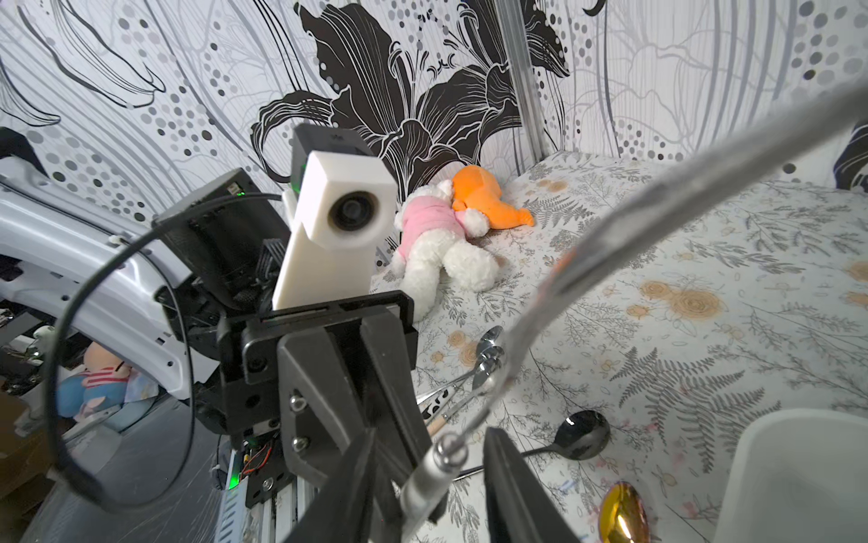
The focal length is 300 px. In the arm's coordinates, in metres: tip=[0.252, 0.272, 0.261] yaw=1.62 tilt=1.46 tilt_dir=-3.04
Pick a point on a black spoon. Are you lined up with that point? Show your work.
Black spoon: pixel (582, 434)
Spot straight below the gripper: (432, 445)
Offset right in the image: about 0.062 m
Offset up in the image: about 0.108 m
Image right, in the arm's axes = (cos(yaw), sin(yaw)) = (cos(1.62), sin(1.62)) = (-0.049, 0.999)
Image up, in the arm's axes = (-sin(yaw), cos(yaw)) = (-0.999, -0.049)
Move = offset right * image right + offset up * image up = 0.062 * (-0.049, 0.999) + 0.108 * (-0.999, -0.049) = (-0.111, 0.057) m
Target = tip + move = (0.252, 0.272) + (-0.111, 0.057) = (0.141, 0.329) m
Length of the move = sqrt((-0.111)^2 + 0.057^2) = 0.125 m
Lined up (within 0.02 m)? 0.125 >= 0.02, so no
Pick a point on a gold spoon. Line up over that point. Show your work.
Gold spoon: pixel (622, 512)
Spot straight below the gripper: (432, 445)
Offset right in the image: about 0.069 m
Offset up in the image: about 0.050 m (as if seen from straight overhead; perspective puts the point's pixel below the landing spot)
Image right, in the arm's axes = (cos(yaw), sin(yaw)) = (cos(1.62), sin(1.62)) = (-0.049, 0.999)
Image up, in the arm's axes = (-sin(yaw), cos(yaw)) = (-0.999, -0.049)
Move = offset right * image right + offset up * image up = 0.069 * (-0.049, 0.999) + 0.050 * (-0.999, -0.049) = (-0.053, 0.066) m
Target = tip + move = (0.252, 0.272) + (-0.053, 0.066) = (0.199, 0.338) m
Length of the move = sqrt((-0.053)^2 + 0.066^2) = 0.085 m
Lined up already (within 0.02 m)? 0.085 >= 0.02, so no
